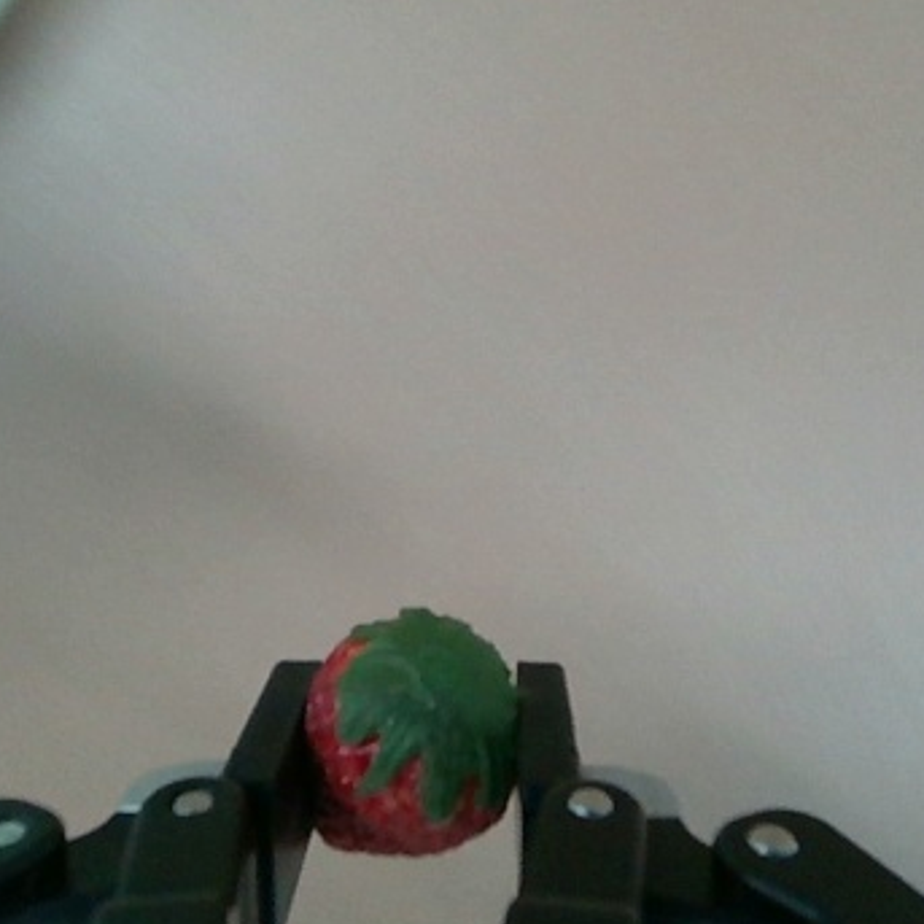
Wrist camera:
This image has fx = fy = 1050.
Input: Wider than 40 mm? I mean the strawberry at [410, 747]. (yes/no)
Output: no
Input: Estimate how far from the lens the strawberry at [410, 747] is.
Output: Somewhere near 126 mm.
